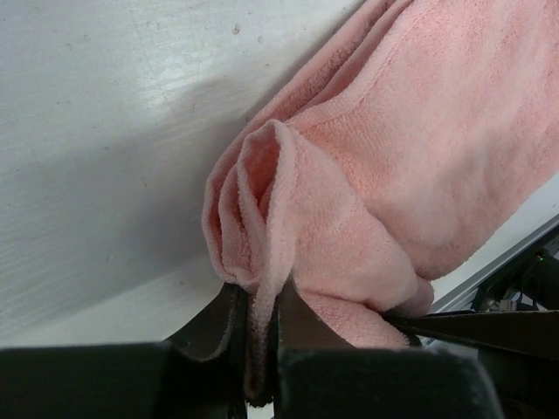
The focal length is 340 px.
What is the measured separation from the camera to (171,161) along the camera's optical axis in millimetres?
122

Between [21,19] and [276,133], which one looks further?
[276,133]

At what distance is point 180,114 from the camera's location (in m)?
0.115

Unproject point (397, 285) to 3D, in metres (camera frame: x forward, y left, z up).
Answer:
(0.181, -0.060, -0.039)

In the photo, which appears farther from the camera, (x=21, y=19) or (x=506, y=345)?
(x=506, y=345)

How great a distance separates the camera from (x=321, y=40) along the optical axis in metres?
0.129

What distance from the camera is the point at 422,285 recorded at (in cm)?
20.7

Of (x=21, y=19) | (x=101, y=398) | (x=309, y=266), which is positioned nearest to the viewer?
(x=101, y=398)

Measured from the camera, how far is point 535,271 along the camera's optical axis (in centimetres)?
43.5

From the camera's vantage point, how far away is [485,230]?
22.1 centimetres

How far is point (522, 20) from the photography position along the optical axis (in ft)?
0.522

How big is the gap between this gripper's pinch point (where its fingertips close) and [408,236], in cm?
8.6

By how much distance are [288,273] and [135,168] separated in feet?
0.212

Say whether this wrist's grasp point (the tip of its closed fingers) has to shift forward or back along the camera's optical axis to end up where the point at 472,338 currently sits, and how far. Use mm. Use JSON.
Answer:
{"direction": "forward", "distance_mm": 20}

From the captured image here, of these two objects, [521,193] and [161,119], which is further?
[521,193]

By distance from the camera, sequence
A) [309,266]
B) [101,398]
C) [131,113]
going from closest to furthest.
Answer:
[101,398], [131,113], [309,266]

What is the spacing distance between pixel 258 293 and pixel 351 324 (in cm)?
7.8

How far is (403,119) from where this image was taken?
14.4cm

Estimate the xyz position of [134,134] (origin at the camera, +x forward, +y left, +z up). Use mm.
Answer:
(110, 49, 25)

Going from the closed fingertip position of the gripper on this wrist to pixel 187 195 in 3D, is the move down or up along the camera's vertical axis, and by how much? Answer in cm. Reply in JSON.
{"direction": "up", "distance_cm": 3.1}

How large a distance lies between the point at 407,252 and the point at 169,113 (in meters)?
0.149

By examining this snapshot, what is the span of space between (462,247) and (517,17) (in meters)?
0.129

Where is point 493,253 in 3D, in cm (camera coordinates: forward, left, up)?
(39.0, -24.1, -4.8)

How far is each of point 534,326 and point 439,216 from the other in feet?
0.224

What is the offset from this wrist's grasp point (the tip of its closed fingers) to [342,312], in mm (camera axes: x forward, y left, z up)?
(21, -37, -25)

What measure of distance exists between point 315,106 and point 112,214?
83mm

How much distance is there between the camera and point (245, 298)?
108 mm
